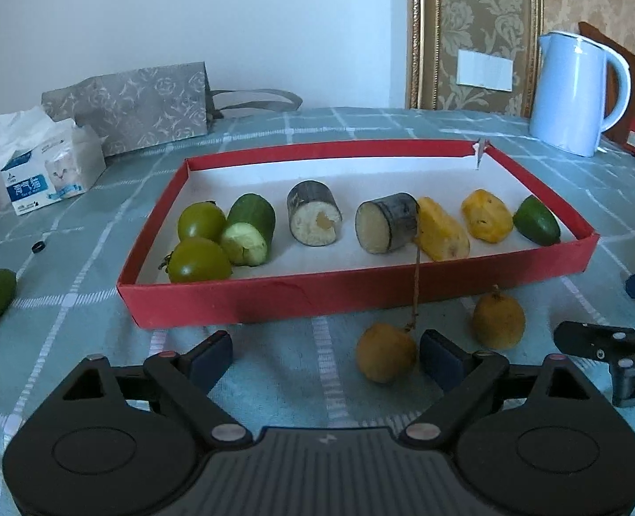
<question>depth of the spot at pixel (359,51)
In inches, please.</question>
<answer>About 26.1 inches</answer>
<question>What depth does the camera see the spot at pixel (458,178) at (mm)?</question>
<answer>About 312 millimeters</answer>
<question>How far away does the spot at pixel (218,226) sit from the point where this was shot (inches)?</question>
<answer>About 8.3 inches</answer>
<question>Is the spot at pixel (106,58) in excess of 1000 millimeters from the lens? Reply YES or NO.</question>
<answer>NO</answer>
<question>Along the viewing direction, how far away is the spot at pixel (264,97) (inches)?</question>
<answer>About 21.5 inches</answer>
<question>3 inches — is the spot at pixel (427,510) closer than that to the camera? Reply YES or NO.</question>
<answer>YES</answer>
